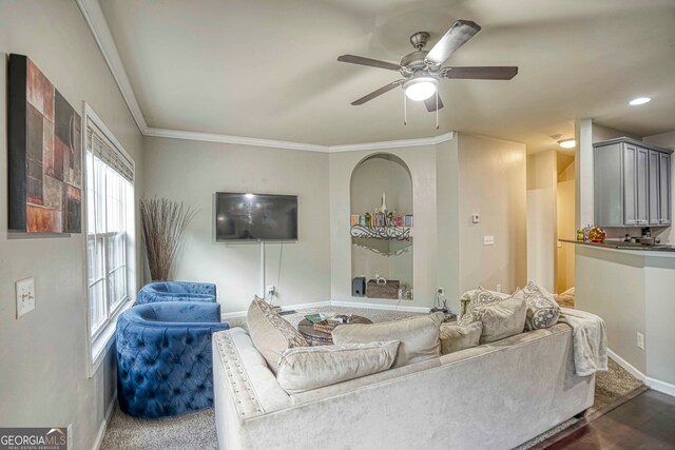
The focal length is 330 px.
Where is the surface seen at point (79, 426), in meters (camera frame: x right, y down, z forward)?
(-1.29, 1.01, 1.67)

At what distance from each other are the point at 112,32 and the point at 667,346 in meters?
4.67

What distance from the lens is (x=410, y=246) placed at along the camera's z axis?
17.4 ft

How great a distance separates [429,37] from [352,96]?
1.10 metres

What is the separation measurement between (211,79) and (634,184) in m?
4.88

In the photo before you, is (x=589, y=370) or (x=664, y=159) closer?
(x=589, y=370)

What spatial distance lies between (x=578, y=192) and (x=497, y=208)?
108 centimetres

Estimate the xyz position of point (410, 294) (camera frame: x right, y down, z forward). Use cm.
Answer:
(114, 108, 516)

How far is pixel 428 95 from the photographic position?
93.7 inches

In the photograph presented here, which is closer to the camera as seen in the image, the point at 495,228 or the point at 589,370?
the point at 589,370

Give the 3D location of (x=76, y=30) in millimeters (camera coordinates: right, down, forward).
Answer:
(-1375, -1028, 1752)

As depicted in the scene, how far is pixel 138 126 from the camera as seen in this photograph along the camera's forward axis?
3869 mm

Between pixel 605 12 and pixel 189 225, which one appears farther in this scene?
pixel 189 225

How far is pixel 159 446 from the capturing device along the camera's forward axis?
6.58 feet

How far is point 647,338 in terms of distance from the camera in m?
2.78

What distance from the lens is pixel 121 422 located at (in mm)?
2242

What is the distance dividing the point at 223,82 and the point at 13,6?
6.18 feet

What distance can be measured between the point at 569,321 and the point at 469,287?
2547mm

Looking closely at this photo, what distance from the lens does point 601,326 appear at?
7.22 feet

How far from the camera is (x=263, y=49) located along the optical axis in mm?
2385

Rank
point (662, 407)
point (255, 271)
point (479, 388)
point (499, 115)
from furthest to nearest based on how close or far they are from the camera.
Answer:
point (255, 271) → point (499, 115) → point (662, 407) → point (479, 388)

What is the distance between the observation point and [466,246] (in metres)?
4.64

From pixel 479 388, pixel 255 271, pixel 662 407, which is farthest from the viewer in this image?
pixel 255 271
